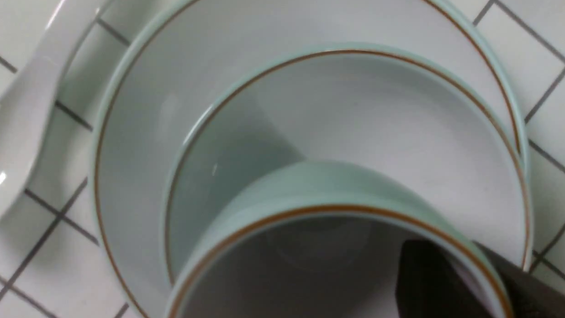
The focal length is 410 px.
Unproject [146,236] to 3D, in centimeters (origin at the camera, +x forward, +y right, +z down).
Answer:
(17.8, -5.8, 3.3)

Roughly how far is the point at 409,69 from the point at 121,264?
145 millimetres

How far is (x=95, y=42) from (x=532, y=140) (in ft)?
0.686

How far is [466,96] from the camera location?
0.175m

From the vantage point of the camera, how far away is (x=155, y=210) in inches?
7.07

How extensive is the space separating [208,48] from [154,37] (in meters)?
0.022

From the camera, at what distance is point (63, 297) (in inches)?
7.54

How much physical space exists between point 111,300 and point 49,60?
112 millimetres

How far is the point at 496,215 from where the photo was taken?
184 millimetres

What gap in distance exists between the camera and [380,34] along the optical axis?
0.177 m

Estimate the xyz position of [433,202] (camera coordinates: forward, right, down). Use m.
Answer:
(0.187, 0.068, 0.020)

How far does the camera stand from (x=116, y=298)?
0.631 ft

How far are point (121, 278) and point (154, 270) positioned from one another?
0.013m

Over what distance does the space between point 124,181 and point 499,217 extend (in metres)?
0.164

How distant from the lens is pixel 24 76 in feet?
0.609

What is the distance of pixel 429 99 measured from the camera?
17.8 cm

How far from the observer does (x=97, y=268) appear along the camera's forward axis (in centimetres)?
19.1

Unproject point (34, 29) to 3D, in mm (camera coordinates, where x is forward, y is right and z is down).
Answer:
(185, -109, -57)
